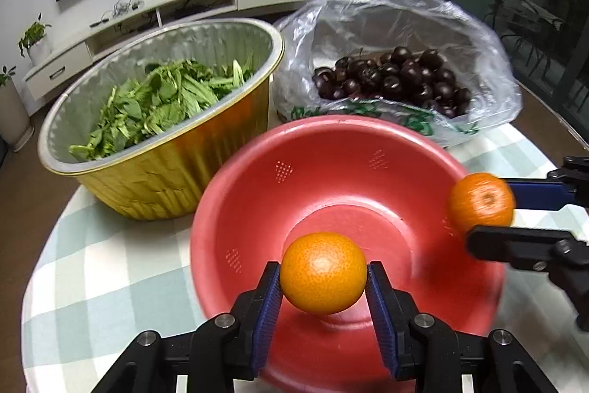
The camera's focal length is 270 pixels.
Camera-wise, the smooth round orange near (323, 267) or the red bowl, which is closer?
=> the smooth round orange
Before I pick it up, is the smooth round orange near (323, 267) wider than 1.6 cm? Reply YES or NO.
=> YES
